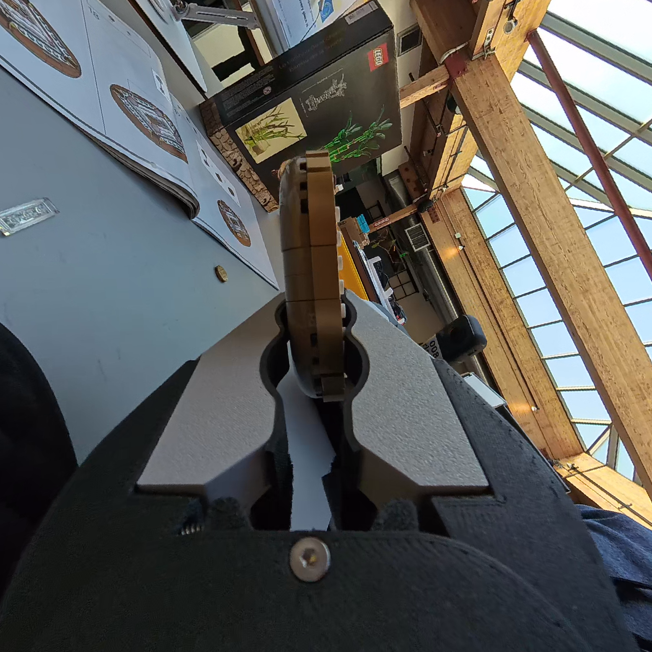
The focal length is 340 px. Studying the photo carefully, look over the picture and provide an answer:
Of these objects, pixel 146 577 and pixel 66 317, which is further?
pixel 66 317

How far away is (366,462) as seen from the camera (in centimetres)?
7.0

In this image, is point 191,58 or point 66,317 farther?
point 191,58

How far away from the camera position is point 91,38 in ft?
0.792

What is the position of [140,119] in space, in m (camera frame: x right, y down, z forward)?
(-0.138, -0.154, 0.248)

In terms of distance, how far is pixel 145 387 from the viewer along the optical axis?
166 millimetres

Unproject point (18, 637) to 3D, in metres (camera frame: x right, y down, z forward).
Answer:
(-0.042, 0.042, 0.046)

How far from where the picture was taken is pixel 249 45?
7.109 feet

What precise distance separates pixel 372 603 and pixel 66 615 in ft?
0.134

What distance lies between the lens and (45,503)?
9.0 centimetres

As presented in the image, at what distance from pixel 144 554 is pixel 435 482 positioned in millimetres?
50

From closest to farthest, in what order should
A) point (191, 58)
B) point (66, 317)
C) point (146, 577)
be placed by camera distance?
point (146, 577)
point (66, 317)
point (191, 58)

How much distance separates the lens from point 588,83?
484.4 centimetres

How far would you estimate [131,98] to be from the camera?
250 mm

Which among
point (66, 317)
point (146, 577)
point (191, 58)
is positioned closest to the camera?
point (146, 577)

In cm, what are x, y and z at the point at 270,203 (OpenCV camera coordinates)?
(-9.9, -21.6, 58.8)

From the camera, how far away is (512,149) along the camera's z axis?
4.359 metres

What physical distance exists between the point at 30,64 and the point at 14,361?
0.596 feet

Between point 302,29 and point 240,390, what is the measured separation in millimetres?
600

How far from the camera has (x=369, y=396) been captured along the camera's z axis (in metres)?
0.083

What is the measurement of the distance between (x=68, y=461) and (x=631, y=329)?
5.376 meters

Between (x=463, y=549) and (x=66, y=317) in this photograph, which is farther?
(x=66, y=317)

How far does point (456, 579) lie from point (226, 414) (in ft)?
0.176
